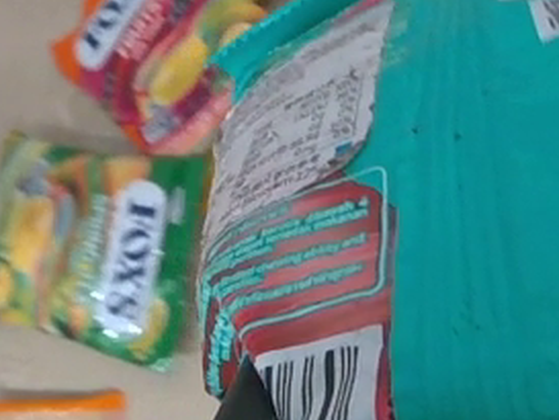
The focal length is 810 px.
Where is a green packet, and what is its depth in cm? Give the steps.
Position in the image: (91, 253)
Endpoints: (74, 338), (107, 156)
Size in pixels = √((107 - 74)² + (338 - 156)²) = 185 px
Real size ≈ 11.9 cm
Distance from the camera = focal length · real size / size in pixels = 810 · 11.9 / 185 = 52.1 cm
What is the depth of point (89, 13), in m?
0.578
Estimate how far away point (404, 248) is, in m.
0.088
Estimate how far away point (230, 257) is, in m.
0.104
